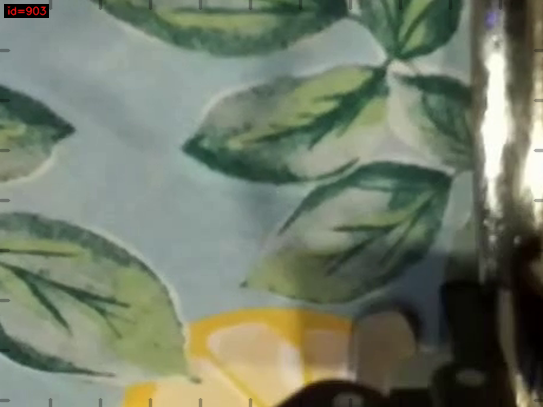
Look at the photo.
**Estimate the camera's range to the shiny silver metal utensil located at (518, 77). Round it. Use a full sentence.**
The depth at the shiny silver metal utensil located at (518, 77) is 15cm.

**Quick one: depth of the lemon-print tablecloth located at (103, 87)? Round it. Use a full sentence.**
The z-distance from the camera to the lemon-print tablecloth located at (103, 87) is 15cm.

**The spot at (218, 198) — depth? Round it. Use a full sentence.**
In camera coordinates, the spot at (218, 198) has a depth of 16cm.

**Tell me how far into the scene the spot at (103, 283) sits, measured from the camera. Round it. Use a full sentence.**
The spot at (103, 283) has a depth from the camera of 17cm.

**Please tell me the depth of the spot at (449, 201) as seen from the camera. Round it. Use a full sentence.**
Seen from the camera, the spot at (449, 201) lies at a depth of 16cm.

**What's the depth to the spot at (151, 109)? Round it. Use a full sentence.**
In this image, the depth of the spot at (151, 109) is roughly 16cm.

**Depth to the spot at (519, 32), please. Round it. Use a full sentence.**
The camera's distance to the spot at (519, 32) comes out to 14cm.

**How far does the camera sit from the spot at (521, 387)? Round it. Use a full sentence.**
From the lens, the spot at (521, 387) is about 16cm away.

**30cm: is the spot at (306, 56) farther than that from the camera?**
Nope.

